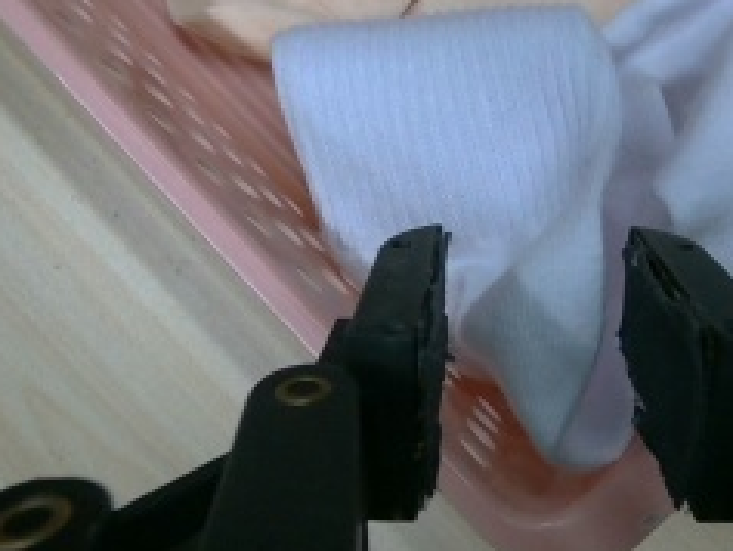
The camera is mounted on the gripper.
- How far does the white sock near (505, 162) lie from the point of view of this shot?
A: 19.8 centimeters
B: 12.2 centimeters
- B
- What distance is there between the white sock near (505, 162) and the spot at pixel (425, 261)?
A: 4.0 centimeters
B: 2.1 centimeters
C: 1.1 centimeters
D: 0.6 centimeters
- A
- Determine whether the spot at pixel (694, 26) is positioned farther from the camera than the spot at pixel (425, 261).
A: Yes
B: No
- A
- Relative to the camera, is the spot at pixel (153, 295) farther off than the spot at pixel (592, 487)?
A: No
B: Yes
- B
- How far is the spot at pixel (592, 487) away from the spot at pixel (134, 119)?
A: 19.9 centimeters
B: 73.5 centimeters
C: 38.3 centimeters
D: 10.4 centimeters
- D
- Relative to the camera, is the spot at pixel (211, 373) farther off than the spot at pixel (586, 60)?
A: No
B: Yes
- B
